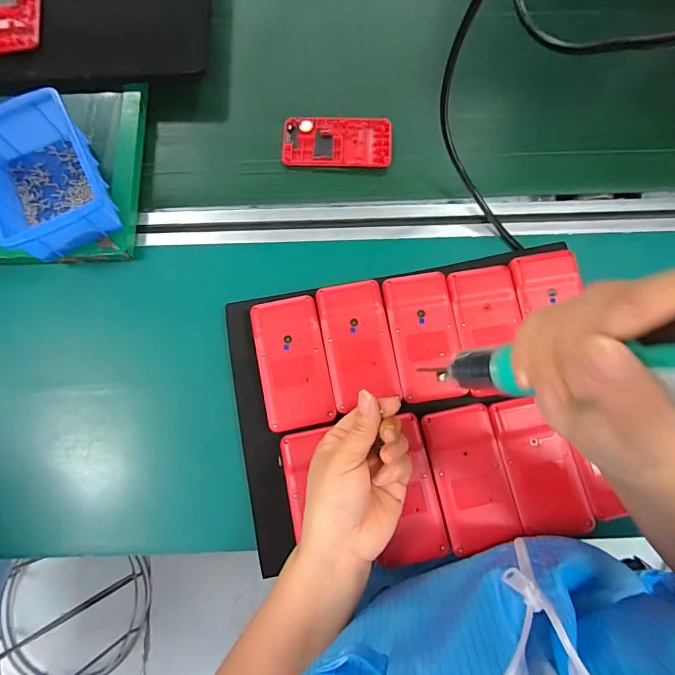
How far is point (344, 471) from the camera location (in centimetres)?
28.1

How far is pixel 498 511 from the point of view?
1.147 feet

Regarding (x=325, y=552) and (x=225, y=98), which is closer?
(x=325, y=552)

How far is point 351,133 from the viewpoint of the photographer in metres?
0.464

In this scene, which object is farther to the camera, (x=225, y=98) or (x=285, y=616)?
(x=225, y=98)

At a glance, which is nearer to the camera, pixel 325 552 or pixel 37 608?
pixel 325 552

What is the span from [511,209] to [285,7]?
1.275 feet

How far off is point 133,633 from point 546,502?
1.070 meters

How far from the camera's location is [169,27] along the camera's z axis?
48.8 centimetres

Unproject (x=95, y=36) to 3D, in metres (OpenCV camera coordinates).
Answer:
(-0.283, -0.351, 0.477)

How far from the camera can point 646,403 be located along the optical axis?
148 millimetres

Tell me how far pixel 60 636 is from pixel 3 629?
5.44 inches

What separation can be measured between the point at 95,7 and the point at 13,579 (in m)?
1.241

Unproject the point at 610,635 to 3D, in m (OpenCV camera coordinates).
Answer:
(0.154, 0.168, 0.230)

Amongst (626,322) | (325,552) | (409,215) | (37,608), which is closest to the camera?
(626,322)

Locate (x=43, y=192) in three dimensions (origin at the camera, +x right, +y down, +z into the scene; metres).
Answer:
(-0.305, -0.151, 0.425)

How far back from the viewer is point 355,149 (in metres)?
0.460

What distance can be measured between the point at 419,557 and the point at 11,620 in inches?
47.56

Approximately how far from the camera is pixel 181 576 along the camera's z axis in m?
1.078

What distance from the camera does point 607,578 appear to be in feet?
1.054

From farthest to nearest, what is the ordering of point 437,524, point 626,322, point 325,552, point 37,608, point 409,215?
point 37,608
point 409,215
point 437,524
point 325,552
point 626,322

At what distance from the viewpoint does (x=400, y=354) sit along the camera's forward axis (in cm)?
38.1

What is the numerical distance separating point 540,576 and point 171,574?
1.100 metres
